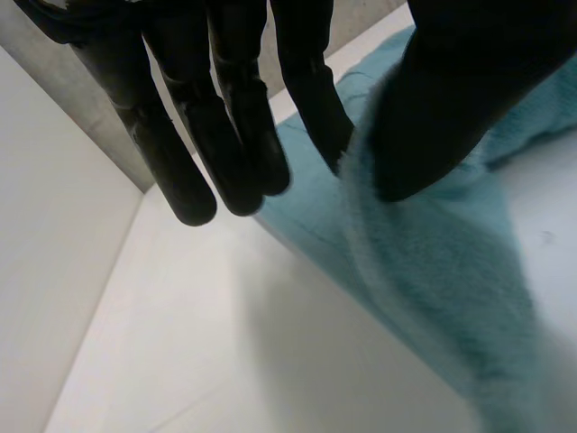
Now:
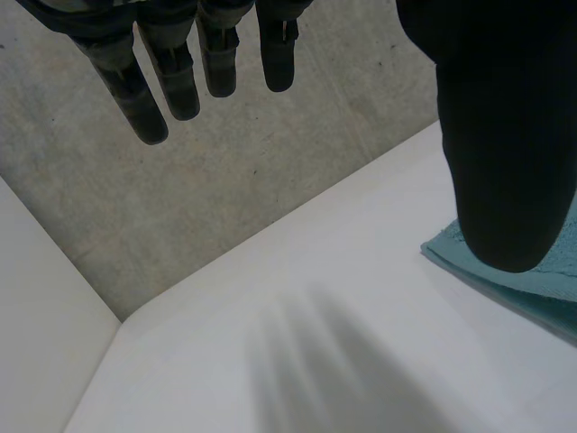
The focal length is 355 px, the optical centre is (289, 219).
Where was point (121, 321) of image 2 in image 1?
[143, 192]
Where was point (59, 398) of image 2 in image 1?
[101, 245]
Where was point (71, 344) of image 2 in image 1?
[101, 204]
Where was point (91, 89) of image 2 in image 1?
out of view
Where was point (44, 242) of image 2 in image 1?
[53, 108]
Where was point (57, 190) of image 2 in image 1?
[54, 52]
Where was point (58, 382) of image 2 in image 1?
[96, 232]
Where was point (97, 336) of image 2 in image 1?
[124, 201]
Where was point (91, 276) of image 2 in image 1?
[107, 148]
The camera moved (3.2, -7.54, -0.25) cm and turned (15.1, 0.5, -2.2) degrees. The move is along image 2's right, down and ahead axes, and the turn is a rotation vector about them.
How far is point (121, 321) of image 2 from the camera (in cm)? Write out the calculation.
In image 1: (143, 192)
Lens distortion: small
Corrected for the turn = (143, 192) rotated by (-15.1, -0.5, 2.2) degrees = (137, 281)
Parallax in y = 281 - 321 = -40 px
Pixels from centre = 281 - 219 = 62 px
Depth = (focal length × move down - pixels from centre × move ahead) / parallax = (355 × (-7.54) - 62 × (-0.25)) / (-40) = (-2676.7 - (-15.5)) / (-40) = -2661.2 / (-40) = 66.5 cm
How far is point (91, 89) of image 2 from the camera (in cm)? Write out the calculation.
In image 1: out of view, so can't triangulate
Depth ≈ 57.9 cm
